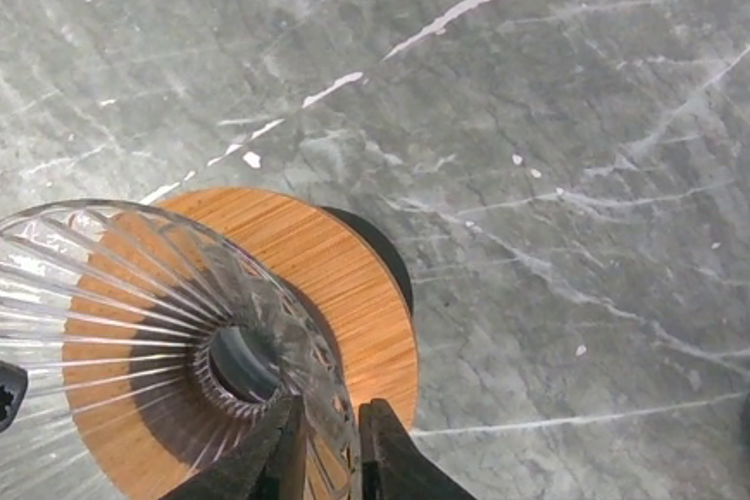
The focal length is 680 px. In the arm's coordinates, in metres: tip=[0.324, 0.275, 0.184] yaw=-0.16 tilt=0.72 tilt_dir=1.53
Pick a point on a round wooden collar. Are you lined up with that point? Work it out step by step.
Round wooden collar: at (297, 240)
Spot straight below the gripper: (361, 370)
Gap right in the image ~ -0.017 m
Gap up in the image ~ 0.034 m
Image right, in the arm's axes = (cos(yaw), sin(yaw)) = (cos(-0.16), sin(-0.16)) = (0.987, -0.159)
Image up, in the arm's axes = (-sin(yaw), cos(yaw)) = (0.159, 0.987)
Move = gap right * image right + gap up * image up = -0.017 * (0.987, -0.159) + 0.034 * (0.159, 0.987) = (-0.011, 0.036) m
New position = tip + move = (0.324, 0.275) + (-0.011, 0.036) = (0.313, 0.311) m
Distance to move = sqrt((-0.011)**2 + 0.036**2) = 0.038 m
Lined up (within 0.02 m)? 0.038 >= 0.02, so no
